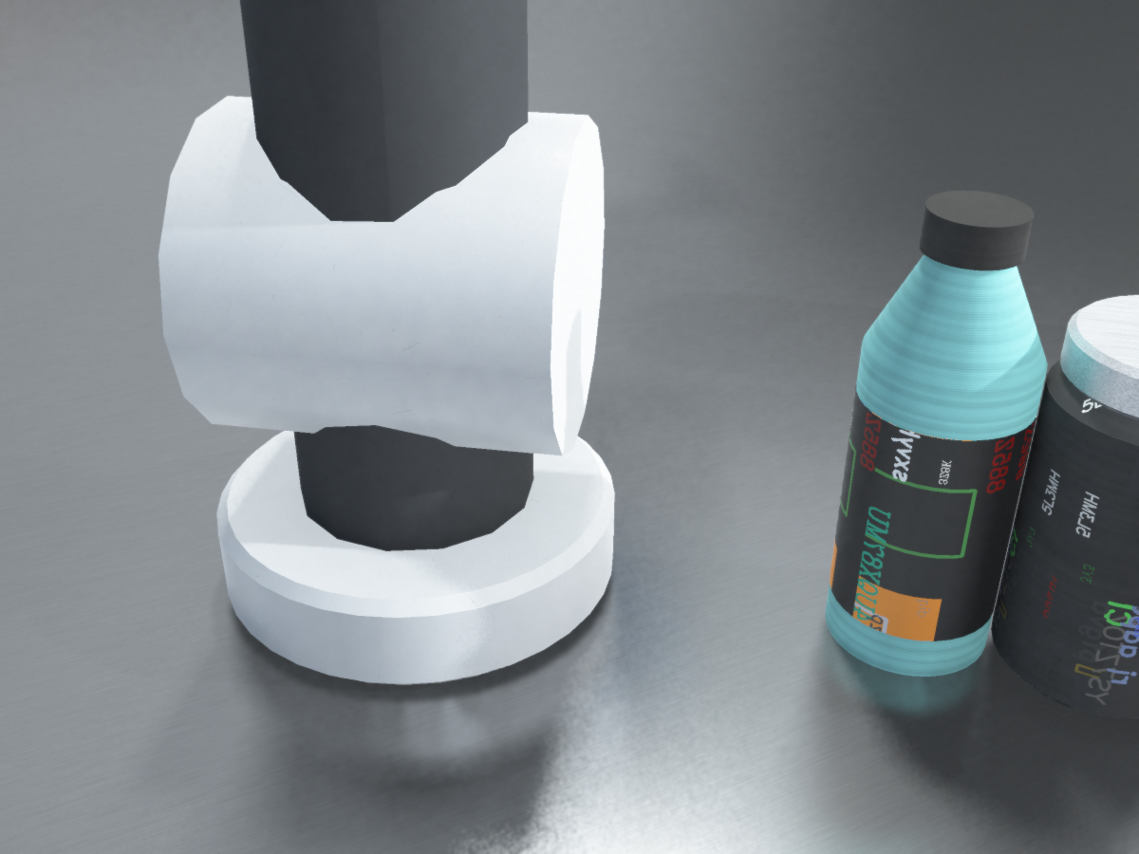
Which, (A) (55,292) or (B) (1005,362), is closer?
(B) (1005,362)

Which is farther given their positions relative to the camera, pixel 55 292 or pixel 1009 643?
pixel 55 292

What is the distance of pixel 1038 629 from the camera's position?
391 millimetres

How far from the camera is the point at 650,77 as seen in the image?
106.0cm

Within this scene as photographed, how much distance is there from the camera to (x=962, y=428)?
36.5 cm

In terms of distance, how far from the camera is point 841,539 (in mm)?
414

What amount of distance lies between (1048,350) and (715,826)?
0.360 metres

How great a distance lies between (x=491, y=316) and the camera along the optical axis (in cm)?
35.1

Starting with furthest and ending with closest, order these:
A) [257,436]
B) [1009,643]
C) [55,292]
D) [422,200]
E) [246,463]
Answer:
[55,292]
[257,436]
[246,463]
[1009,643]
[422,200]

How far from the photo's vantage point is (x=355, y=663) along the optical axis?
40.0 centimetres

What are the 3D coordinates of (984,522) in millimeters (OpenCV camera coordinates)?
(127, 29, 384)

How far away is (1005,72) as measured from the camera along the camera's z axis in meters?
1.080

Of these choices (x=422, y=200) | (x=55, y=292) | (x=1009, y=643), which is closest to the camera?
(x=422, y=200)

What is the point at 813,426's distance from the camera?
21.79 inches

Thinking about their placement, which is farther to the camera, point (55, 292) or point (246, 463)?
point (55, 292)

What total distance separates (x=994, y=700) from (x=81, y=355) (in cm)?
44.5

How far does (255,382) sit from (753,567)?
0.195 m

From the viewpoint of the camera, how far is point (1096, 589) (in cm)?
37.0

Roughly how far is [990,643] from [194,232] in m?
0.291

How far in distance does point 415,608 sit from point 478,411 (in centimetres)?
6.8

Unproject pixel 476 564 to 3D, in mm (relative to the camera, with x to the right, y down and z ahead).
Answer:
(-30, 44, 406)

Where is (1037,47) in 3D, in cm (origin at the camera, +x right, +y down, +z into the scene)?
(43.3, -35.0, 115.7)

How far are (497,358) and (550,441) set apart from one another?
1.50 inches
